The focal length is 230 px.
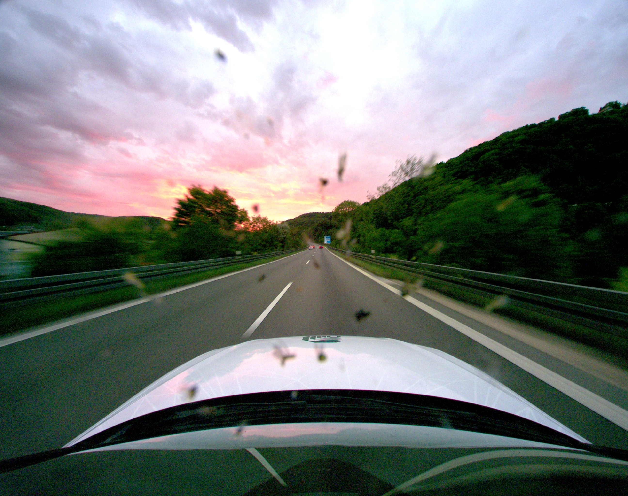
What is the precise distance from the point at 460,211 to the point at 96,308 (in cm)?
2155

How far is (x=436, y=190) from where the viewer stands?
28398mm

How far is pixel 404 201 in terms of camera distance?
3492cm

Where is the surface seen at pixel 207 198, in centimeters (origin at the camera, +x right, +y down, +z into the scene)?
(-1341, -568, 2846)

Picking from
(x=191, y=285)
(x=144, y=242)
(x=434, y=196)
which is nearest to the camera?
(x=191, y=285)

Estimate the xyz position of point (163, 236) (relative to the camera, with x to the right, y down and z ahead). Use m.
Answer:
(-11.86, -0.80, 17.98)

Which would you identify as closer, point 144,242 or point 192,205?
point 144,242

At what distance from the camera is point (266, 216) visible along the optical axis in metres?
56.9

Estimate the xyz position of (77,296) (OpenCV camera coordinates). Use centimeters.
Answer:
(-616, 125, 602)

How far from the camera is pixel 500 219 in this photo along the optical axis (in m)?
19.7

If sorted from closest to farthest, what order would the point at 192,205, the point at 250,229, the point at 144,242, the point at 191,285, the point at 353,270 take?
the point at 191,285 < the point at 144,242 < the point at 353,270 < the point at 192,205 < the point at 250,229

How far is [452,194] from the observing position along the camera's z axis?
1280 inches

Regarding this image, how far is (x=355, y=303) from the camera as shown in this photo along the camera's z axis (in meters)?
6.30

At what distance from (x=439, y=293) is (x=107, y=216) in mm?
14450

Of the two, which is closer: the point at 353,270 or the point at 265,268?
the point at 353,270

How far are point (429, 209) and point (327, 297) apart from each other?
33.2 m

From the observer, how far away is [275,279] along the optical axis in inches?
452

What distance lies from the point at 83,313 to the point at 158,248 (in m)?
13.1

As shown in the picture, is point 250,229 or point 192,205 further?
point 250,229

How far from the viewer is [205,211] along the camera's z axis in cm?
2716

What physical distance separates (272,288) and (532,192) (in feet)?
84.4

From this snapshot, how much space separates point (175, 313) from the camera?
18.3ft

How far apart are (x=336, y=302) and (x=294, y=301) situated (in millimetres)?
1194
